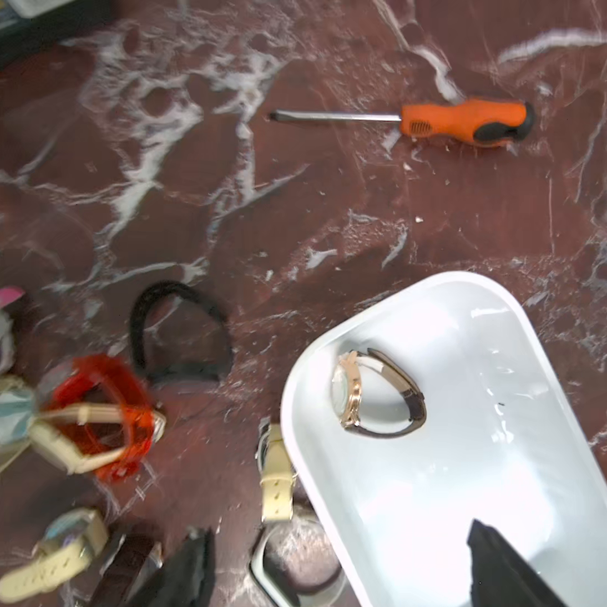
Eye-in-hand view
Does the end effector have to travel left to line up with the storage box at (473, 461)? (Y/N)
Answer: N
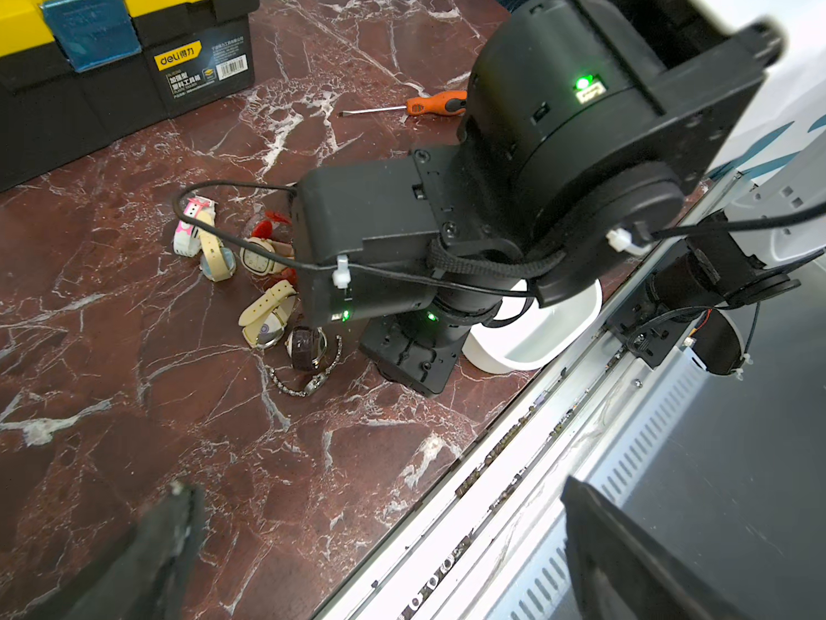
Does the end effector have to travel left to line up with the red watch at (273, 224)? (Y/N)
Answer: Y
